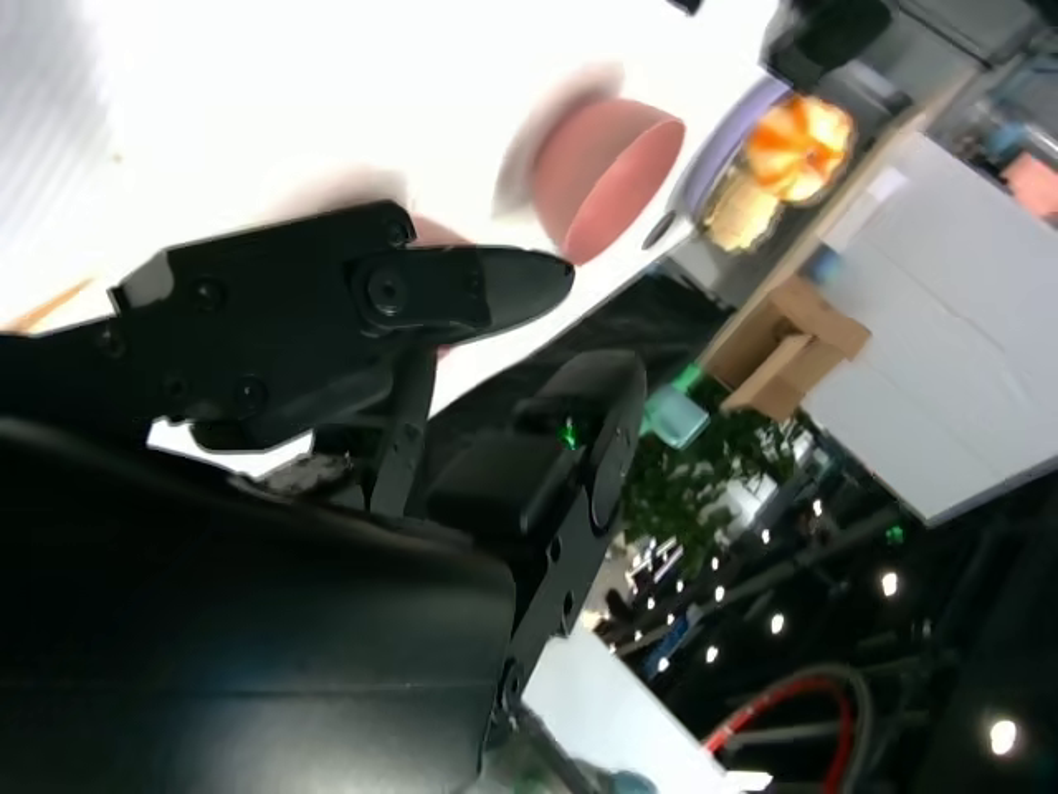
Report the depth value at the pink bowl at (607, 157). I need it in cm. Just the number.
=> 37.8
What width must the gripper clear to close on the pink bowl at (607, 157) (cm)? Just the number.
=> 9.5
